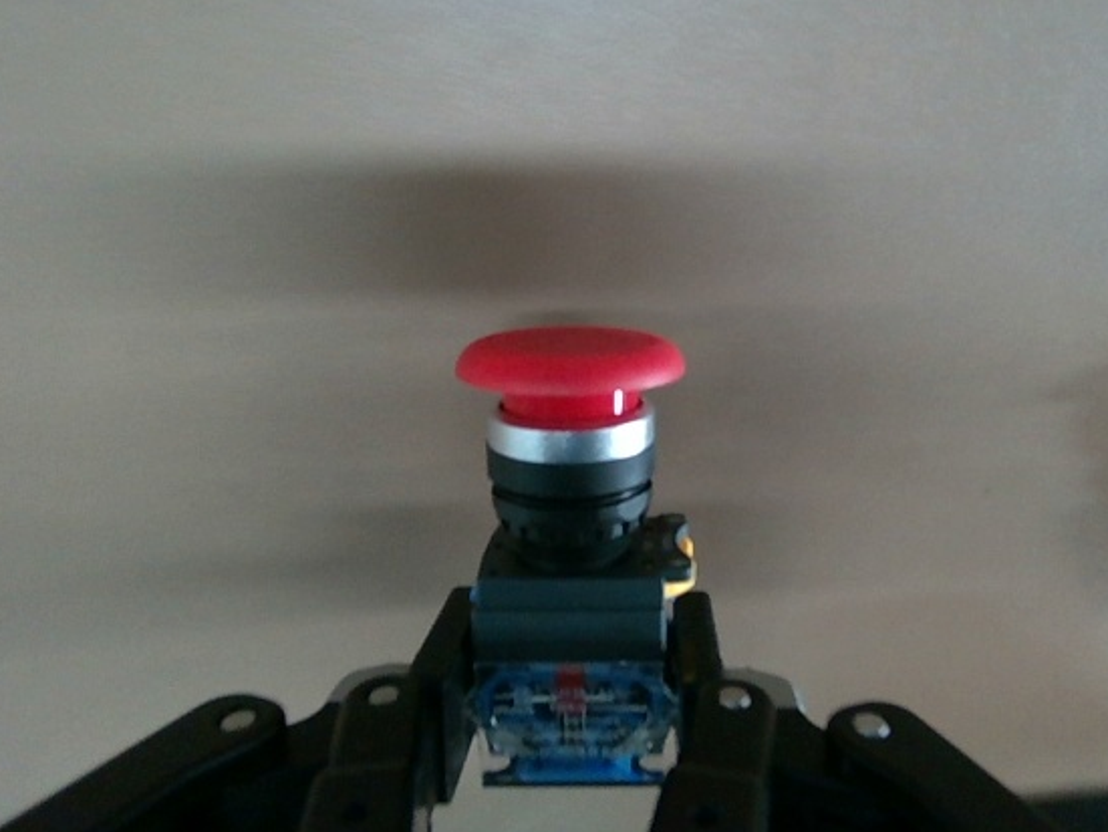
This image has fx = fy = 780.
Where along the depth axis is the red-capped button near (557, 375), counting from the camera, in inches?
5.3
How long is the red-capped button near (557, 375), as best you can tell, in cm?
4.1
